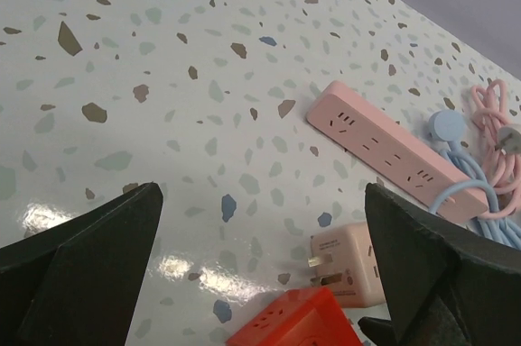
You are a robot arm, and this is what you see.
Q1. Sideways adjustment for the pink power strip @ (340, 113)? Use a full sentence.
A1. The left-right offset of the pink power strip @ (340, 113) with respect to the end effector is 6.4 centimetres right.

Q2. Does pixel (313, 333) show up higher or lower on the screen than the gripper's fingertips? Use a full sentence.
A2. Pixel (313, 333) is lower in the frame.

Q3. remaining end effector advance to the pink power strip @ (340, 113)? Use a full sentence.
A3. To be level with the pink power strip @ (340, 113), the gripper must still advance 14.9 centimetres.

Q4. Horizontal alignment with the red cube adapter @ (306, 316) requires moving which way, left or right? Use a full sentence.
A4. For alignment with the red cube adapter @ (306, 316), the direction of travel is right.

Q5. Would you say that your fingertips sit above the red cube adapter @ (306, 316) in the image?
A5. Yes.

